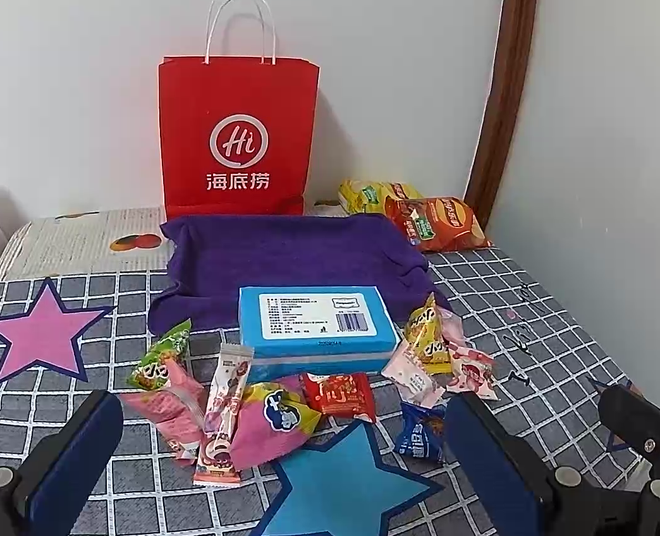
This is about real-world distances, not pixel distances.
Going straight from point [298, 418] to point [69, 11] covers sixty-six centimetres.
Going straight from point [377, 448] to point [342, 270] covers twenty-eight centimetres.
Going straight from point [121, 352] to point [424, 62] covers seventy-three centimetres.
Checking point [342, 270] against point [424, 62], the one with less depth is point [342, 270].
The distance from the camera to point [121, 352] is thirty-seven centimetres.
